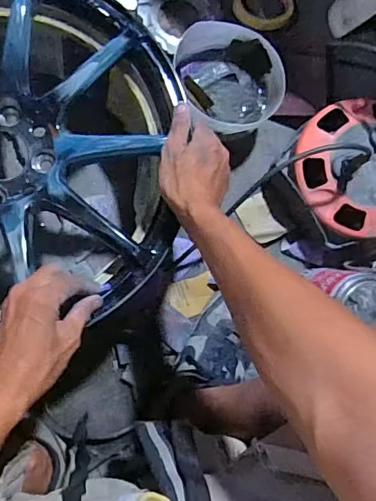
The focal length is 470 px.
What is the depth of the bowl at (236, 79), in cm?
68.3
